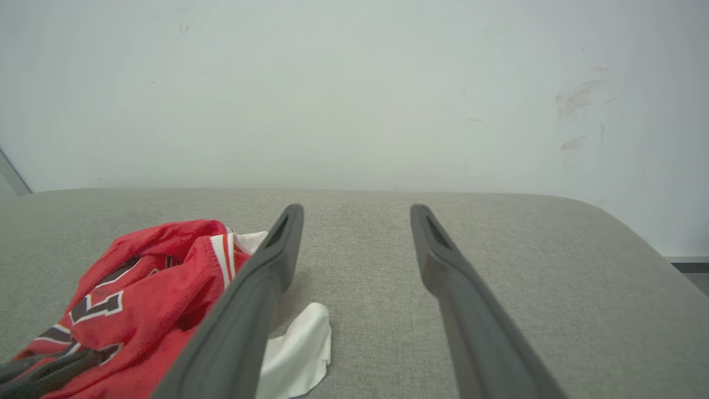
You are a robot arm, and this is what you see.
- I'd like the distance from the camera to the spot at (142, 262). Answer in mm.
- 208mm
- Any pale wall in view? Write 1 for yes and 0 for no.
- 1
